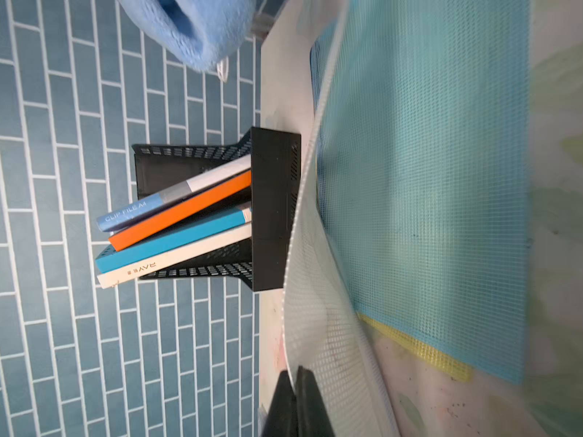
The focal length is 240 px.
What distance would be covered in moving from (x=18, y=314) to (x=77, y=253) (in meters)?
0.148

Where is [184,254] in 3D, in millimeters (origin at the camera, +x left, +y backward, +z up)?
(164, -376, -52)

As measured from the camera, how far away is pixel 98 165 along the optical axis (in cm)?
52.8

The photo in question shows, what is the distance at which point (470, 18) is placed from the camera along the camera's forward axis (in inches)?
7.26

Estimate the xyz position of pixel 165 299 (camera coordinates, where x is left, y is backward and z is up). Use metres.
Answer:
(0.308, -0.598, -0.188)

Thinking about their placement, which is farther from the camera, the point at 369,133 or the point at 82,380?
the point at 82,380

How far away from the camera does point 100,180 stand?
530mm

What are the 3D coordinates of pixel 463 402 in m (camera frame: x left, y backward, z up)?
(-0.136, -0.182, -0.135)

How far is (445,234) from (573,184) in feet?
0.250

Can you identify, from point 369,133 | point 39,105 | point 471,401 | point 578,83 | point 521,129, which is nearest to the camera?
point 578,83

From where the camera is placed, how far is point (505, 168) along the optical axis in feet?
0.534

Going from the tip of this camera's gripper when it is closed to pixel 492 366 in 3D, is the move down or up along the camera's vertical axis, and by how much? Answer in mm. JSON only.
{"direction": "down", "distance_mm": 42}

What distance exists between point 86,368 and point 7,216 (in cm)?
33.6

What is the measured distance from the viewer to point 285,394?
0.245 ft

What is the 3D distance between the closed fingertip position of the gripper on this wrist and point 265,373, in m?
0.628

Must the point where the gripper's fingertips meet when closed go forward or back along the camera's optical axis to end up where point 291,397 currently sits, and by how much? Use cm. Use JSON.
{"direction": "back", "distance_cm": 1.8}

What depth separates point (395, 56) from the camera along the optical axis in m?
0.243

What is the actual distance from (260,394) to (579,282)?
721mm

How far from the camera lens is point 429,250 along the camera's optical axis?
20.9 cm

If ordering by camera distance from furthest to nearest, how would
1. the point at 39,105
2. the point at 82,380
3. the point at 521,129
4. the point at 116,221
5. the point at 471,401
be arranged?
the point at 82,380 > the point at 39,105 > the point at 116,221 > the point at 471,401 > the point at 521,129

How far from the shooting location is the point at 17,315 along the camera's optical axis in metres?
0.486

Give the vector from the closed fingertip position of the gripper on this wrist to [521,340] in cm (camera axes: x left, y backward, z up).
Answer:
(-14.7, -6.0, -1.8)

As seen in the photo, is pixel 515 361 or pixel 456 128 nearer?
pixel 515 361

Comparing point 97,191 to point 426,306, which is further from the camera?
point 97,191

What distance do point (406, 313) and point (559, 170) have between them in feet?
0.487

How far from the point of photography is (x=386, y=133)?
9.89 inches

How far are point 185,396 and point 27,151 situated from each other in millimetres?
623
